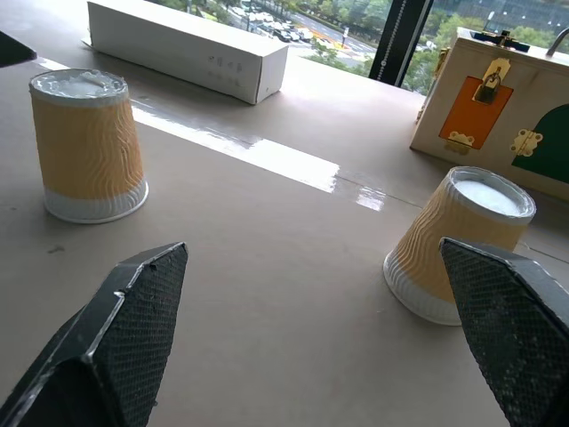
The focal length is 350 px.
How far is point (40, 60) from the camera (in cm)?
44.6
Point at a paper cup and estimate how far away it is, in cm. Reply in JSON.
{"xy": [95, 184], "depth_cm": 23.5}
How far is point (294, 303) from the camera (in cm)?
21.8
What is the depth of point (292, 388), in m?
0.177
